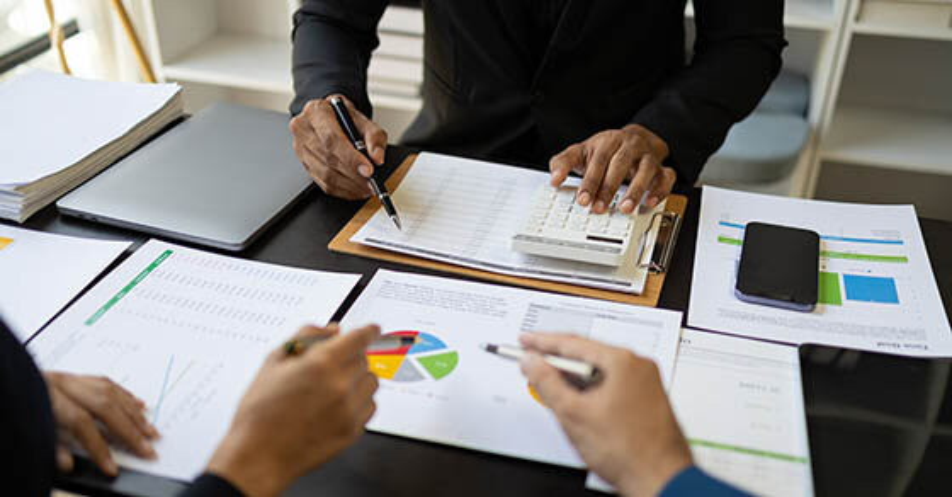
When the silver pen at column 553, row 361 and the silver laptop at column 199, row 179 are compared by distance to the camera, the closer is the silver pen.
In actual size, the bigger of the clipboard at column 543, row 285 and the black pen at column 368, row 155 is the clipboard.
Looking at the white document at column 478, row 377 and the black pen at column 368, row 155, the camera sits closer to the white document.
